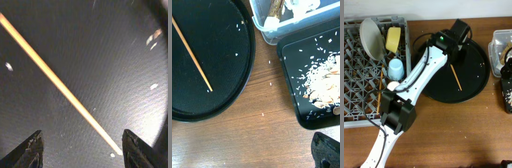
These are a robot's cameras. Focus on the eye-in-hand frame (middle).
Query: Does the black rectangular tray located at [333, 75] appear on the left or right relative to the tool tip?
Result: Right
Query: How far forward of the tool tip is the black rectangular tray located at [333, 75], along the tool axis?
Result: 21.9 centimetres
